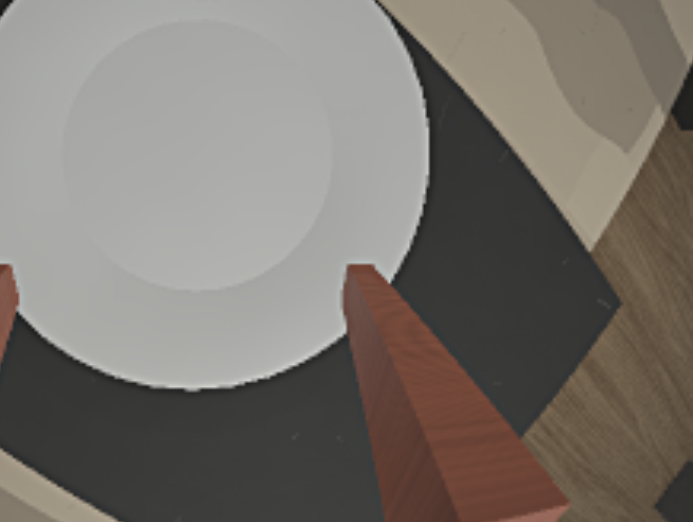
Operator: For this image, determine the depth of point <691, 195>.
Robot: 165.1 centimeters
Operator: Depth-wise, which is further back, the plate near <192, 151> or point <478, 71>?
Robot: Point <478, 71>
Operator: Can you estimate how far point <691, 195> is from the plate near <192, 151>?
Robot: 192.6 centimeters
